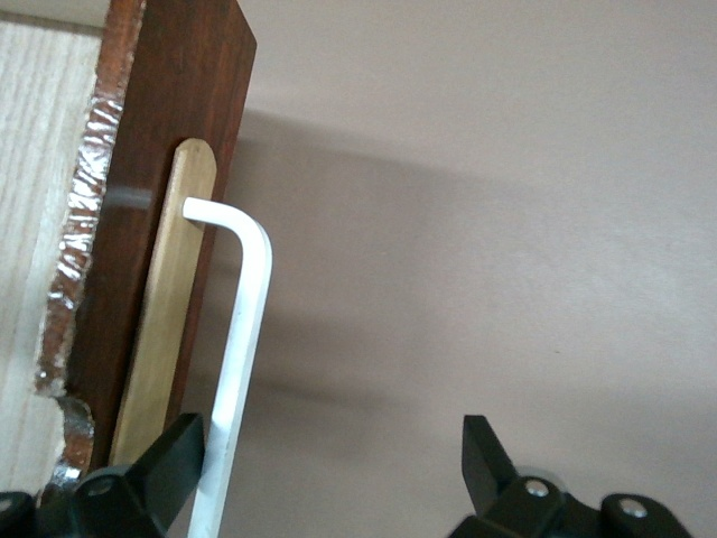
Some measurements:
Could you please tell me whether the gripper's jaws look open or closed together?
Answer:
Open, spread apart
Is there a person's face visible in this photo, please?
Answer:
No, there isn't
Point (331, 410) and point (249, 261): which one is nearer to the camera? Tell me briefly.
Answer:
Point (249, 261) sits closer.
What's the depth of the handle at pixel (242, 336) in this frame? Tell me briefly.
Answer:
Depth: 0.146 metres.
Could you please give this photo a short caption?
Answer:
Robot gripper near a handle on dark wood
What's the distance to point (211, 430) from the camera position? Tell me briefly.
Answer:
Maybe 0.148 metres.
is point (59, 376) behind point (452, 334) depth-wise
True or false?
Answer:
False
